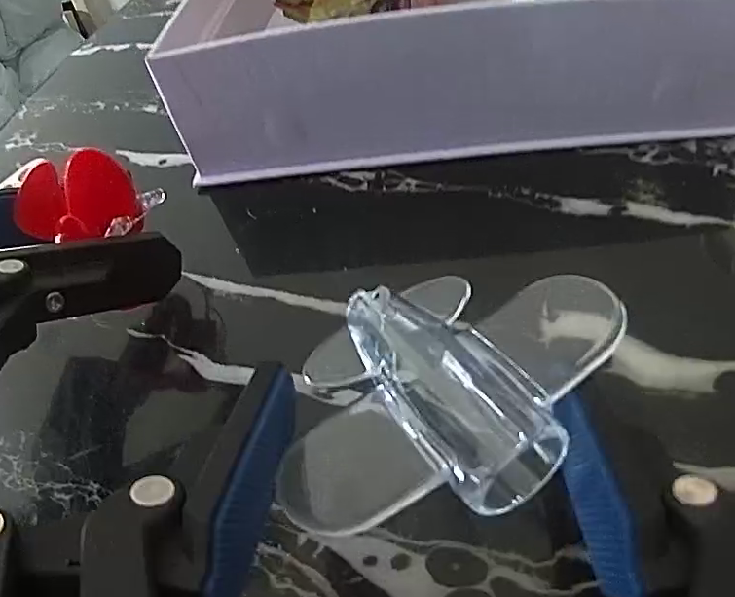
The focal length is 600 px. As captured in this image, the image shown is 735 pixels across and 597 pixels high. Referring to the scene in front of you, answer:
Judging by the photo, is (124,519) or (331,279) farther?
(331,279)

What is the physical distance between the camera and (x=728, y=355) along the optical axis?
0.467ft

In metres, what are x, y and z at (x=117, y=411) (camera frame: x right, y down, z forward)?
(-0.079, 0.037, 0.175)

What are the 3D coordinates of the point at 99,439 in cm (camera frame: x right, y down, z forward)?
(-8.3, 4.5, 17.0)

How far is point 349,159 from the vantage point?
21.4 cm

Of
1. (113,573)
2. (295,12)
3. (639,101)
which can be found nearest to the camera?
(113,573)

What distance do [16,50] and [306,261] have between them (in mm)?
827

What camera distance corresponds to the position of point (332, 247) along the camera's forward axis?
0.645ft

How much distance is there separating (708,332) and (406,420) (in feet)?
0.315

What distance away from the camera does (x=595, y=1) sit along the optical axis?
0.154m

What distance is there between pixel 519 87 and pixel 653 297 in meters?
0.081

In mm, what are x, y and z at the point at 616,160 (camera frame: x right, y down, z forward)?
(87, -47, 193)

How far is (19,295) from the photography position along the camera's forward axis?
4.55 inches

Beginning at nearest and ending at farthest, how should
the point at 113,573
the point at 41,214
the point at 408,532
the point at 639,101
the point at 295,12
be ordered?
the point at 113,573 < the point at 408,532 < the point at 41,214 < the point at 639,101 < the point at 295,12

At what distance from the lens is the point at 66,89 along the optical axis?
0.320 metres

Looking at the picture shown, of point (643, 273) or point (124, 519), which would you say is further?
point (643, 273)

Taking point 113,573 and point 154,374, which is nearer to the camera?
point 113,573

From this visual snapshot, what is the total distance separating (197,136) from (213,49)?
0.040m

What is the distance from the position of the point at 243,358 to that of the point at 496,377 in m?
0.094

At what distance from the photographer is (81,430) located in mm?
173

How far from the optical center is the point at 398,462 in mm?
115

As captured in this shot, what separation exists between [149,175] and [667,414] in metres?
0.217

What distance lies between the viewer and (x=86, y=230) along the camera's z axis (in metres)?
0.157
